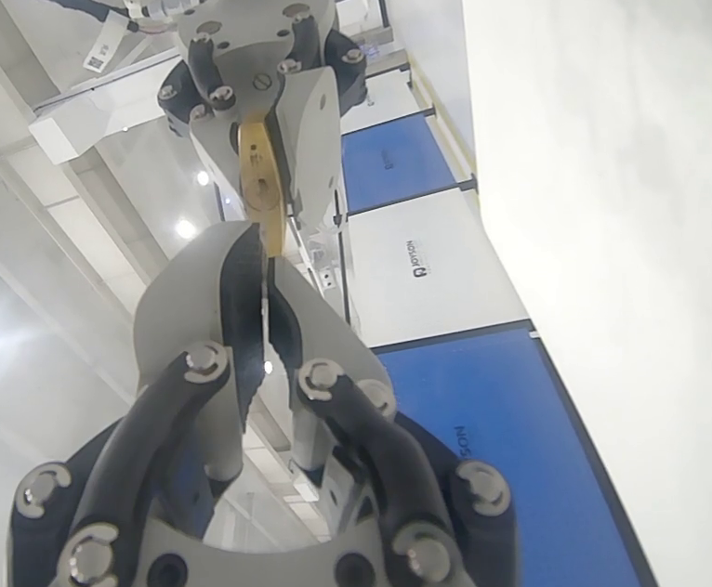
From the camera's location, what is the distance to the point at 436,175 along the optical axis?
13.044 ft

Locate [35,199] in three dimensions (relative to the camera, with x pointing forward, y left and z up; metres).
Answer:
(3.229, 2.634, 0.772)

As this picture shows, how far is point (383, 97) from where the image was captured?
5135 millimetres

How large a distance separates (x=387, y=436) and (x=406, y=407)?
2.48 metres

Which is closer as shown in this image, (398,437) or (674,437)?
(398,437)

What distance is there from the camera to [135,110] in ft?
10.84

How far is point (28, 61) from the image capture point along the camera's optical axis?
3214 millimetres

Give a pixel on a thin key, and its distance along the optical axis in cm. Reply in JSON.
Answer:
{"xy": [261, 183], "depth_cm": 15.6}

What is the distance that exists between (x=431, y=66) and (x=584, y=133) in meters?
4.35

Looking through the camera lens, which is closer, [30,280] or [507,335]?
[507,335]

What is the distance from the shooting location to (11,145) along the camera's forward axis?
296.2 centimetres

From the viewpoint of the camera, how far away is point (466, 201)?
3650mm

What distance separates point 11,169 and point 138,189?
1256 mm

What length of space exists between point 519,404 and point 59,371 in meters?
3.29

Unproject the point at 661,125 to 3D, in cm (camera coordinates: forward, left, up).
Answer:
(26.7, -17.1, 9.4)

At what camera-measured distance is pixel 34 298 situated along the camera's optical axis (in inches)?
122.02

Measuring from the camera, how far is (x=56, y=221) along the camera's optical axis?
11.111 feet

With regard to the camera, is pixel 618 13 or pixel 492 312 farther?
pixel 492 312
